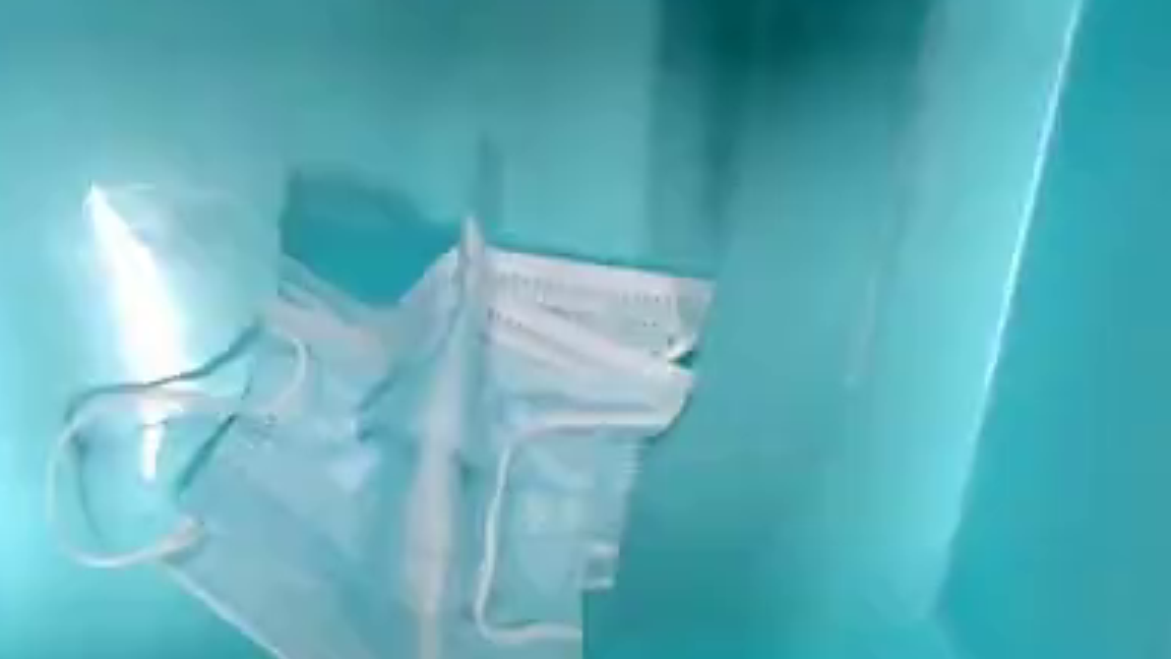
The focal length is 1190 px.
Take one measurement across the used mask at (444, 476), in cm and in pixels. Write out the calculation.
Actual size ≈ 12.4 cm
Endpoints: (179, 376), (621, 543)
Size in pixels = √((621 − 179)² + (543 − 376)²) = 472 px
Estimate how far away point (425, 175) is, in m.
0.270
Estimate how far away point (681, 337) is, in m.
0.297
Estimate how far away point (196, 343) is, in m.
0.280
